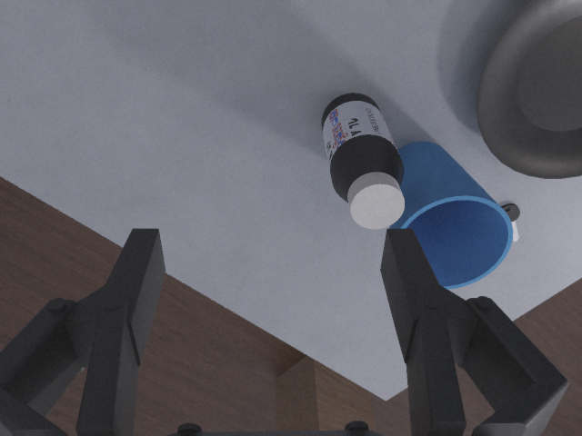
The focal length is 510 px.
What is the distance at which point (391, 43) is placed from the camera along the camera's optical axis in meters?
0.34

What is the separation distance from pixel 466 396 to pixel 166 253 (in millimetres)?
1911

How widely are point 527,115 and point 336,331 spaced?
0.26 meters

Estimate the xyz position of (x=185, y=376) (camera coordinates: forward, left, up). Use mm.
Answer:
(1902, 397, -595)

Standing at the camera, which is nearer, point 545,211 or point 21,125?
point 21,125

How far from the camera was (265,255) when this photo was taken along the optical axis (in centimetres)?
44.2

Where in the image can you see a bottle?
[363,160]

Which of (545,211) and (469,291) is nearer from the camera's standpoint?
(545,211)

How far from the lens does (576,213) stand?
42.6 cm

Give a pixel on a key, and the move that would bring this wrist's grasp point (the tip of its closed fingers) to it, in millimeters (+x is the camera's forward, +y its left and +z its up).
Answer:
[514,216], offset (243, -192, 13)

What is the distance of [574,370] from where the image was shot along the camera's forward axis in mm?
1953

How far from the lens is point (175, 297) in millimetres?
1669

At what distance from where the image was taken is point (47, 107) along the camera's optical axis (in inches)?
14.09

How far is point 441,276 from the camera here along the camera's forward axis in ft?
1.14

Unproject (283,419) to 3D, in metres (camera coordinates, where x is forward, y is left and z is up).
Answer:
(1.750, 0.027, -0.695)

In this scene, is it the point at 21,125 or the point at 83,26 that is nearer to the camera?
the point at 83,26

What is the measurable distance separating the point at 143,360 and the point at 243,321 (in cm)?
41.9

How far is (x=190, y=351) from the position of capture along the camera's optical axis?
1.82 metres

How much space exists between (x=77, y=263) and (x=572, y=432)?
7.016 ft

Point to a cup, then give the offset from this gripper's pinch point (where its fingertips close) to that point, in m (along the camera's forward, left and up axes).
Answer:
(453,226), offset (0.194, -0.126, 0.005)
